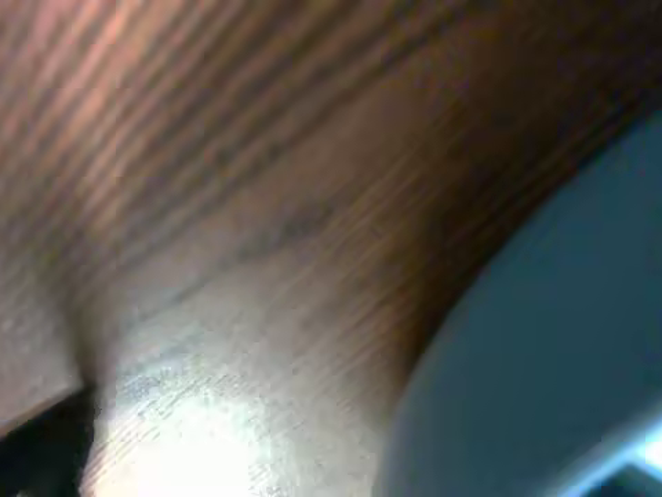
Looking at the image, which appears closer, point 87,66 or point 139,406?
point 87,66

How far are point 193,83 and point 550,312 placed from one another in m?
0.059

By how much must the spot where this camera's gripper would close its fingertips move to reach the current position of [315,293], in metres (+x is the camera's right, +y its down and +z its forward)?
(0.006, -0.026, -0.012)

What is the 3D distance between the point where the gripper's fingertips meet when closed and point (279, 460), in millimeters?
20

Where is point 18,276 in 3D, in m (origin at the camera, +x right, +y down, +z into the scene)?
(-0.054, 0.005, 0.072)

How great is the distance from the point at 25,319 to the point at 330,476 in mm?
80

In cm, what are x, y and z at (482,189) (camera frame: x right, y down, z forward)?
(2.5, -1.0, 7.6)

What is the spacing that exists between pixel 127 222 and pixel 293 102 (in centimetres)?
3.3

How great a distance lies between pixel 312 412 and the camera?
10.0cm

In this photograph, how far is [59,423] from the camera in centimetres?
7.4

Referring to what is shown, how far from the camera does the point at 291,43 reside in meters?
0.060

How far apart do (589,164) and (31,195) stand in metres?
0.089

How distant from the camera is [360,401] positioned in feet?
0.327

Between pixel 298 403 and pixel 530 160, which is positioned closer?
pixel 530 160

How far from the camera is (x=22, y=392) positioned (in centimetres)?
8.5

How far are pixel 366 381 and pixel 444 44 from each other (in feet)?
0.217

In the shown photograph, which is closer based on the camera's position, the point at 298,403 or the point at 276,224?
the point at 276,224

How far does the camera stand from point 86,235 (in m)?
0.070

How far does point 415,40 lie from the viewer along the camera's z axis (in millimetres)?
62

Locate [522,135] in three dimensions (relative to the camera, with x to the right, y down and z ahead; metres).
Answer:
(0.029, -0.017, 0.072)

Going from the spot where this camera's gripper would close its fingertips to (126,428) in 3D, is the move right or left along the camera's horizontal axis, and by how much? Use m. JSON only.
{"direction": "left", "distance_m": 0.035}

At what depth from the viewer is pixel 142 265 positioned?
74 millimetres

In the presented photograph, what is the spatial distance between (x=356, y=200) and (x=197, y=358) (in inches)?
1.74

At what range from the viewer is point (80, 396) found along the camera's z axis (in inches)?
3.27
